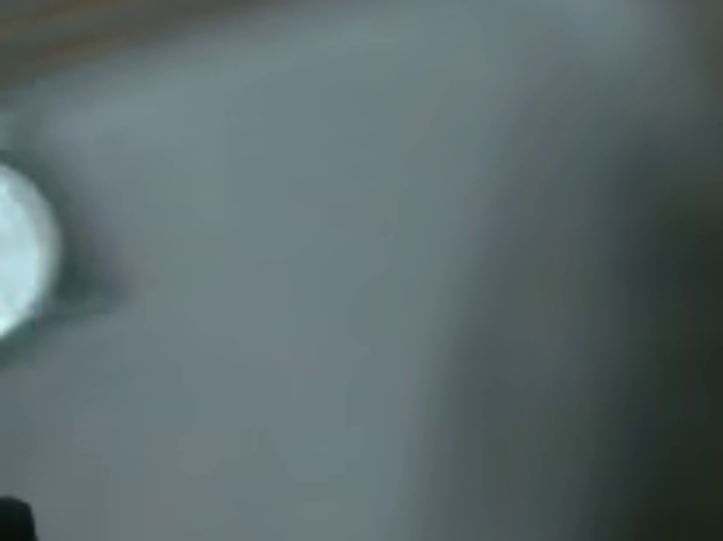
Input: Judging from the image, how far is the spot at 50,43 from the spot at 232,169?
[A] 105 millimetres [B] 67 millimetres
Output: [B] 67 millimetres
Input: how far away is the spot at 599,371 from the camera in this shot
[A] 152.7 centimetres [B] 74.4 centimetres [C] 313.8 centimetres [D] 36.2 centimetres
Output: [D] 36.2 centimetres
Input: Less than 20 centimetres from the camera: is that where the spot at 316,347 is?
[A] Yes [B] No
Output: [B] No
